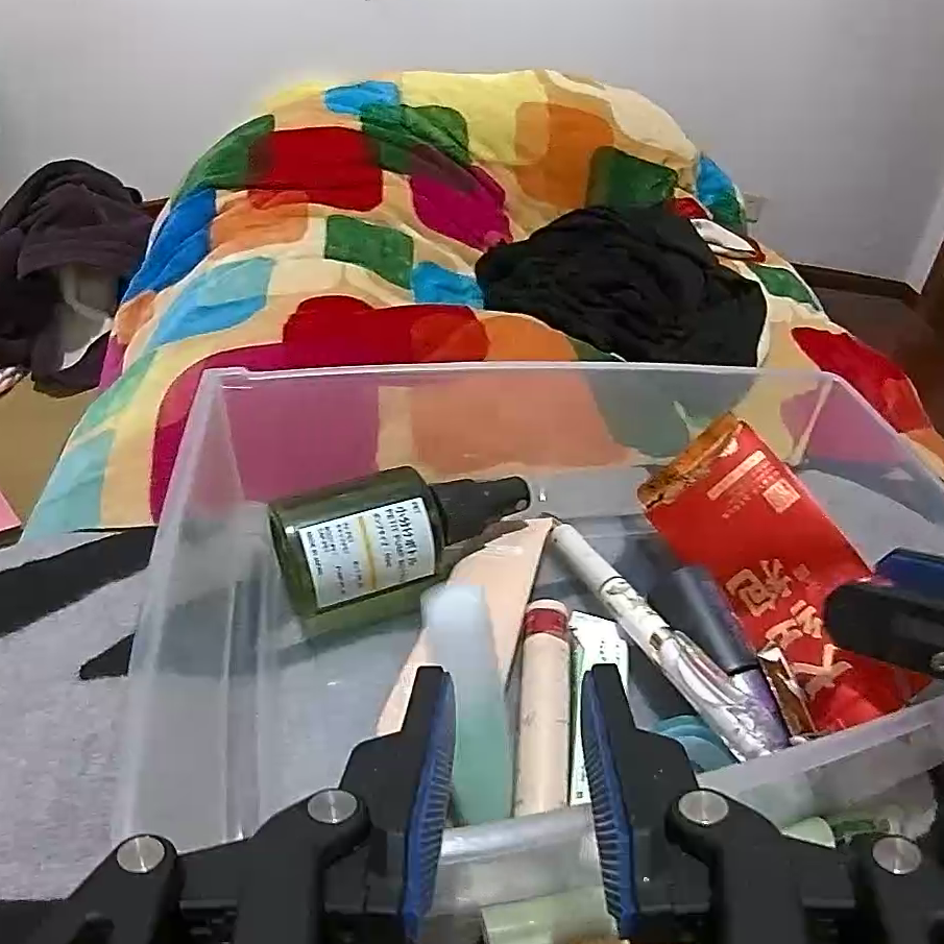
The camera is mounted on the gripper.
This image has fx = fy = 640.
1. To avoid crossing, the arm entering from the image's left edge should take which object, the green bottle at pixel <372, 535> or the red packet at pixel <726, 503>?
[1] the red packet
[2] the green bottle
[2] the green bottle
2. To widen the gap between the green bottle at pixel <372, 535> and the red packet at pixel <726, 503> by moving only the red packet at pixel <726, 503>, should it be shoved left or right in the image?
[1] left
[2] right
[2] right
